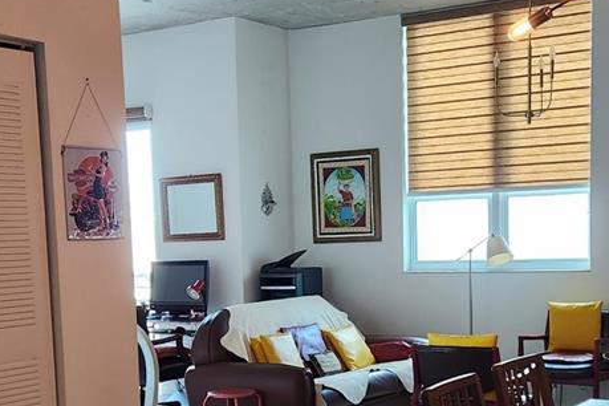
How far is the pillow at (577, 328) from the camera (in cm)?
730.1
